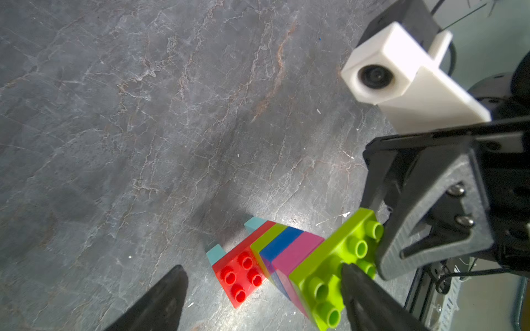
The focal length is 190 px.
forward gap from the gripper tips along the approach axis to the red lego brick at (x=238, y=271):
40 mm
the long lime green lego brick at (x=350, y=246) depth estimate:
107 mm
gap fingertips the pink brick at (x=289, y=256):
34 mm
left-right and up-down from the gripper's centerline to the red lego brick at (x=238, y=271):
left by 21 mm; down by 57 mm
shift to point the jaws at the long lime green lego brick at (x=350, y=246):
right by 50 mm; up by 1 mm
